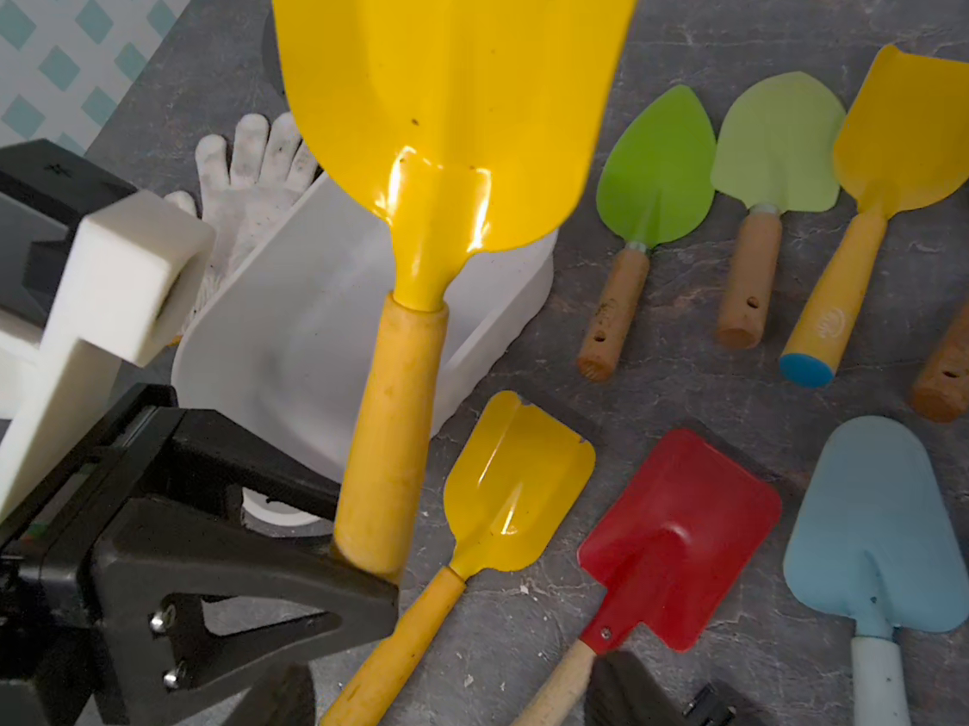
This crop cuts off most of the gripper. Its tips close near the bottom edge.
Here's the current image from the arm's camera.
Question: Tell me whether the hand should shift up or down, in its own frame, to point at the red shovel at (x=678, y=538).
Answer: down

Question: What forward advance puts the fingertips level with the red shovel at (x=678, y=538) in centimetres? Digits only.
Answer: 17.6

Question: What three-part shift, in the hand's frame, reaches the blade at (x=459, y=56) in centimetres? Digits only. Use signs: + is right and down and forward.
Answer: 0.1, -9.0, 7.6

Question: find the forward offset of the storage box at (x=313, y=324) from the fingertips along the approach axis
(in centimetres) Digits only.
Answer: 33.5

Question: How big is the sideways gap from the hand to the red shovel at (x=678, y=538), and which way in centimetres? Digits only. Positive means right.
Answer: 11.9

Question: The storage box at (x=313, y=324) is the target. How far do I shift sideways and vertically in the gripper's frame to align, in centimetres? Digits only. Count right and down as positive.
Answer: -10.3, 7.1

